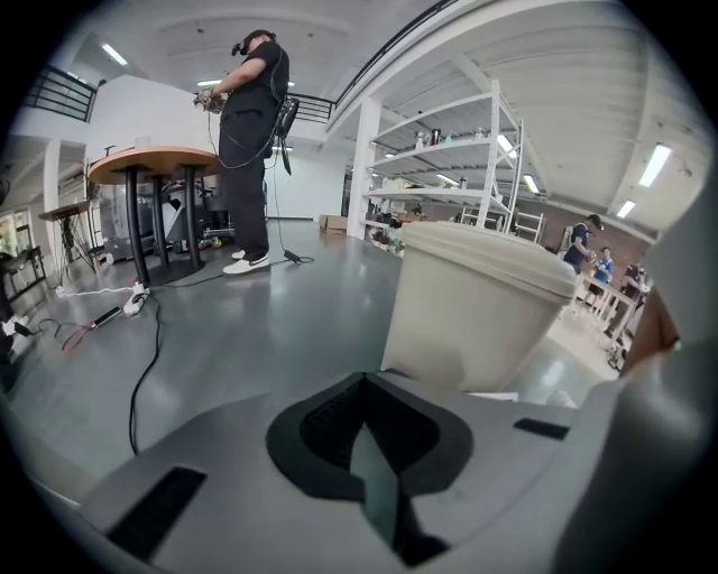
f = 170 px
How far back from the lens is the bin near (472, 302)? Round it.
19 cm
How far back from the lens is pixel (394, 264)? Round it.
155 cm
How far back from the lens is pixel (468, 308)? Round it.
20 cm
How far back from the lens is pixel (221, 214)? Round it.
183 cm
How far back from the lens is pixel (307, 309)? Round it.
71 cm
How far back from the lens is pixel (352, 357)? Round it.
50 cm
